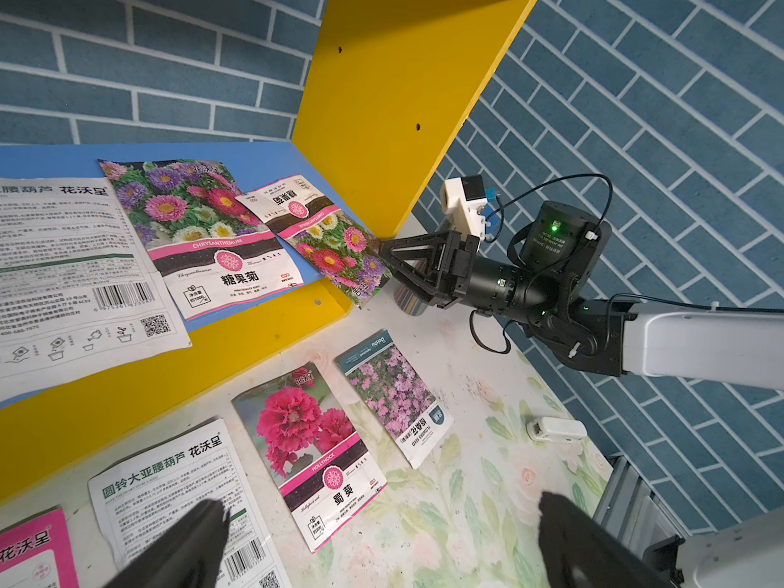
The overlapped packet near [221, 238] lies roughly 27.8 centimetres from the fingertips.
